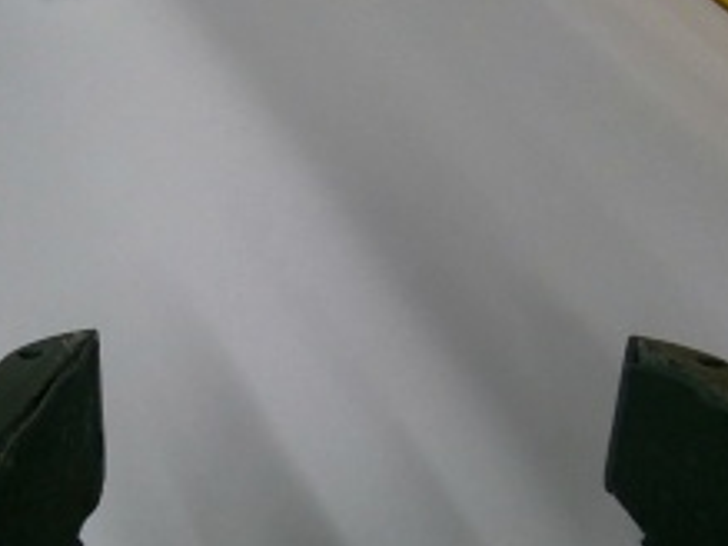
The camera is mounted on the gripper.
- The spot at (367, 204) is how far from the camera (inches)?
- 6.7 in.
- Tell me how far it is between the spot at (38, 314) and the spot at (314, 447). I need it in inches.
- 2.7 in.
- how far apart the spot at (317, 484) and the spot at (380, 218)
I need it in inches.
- 2.5 in.
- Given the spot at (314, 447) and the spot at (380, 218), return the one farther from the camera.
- The spot at (380, 218).
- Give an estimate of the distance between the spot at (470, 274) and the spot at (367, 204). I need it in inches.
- 1.1 in.
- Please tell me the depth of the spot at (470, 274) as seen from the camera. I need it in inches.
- 6.4 in.
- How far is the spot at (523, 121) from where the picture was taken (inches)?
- 7.3 in.
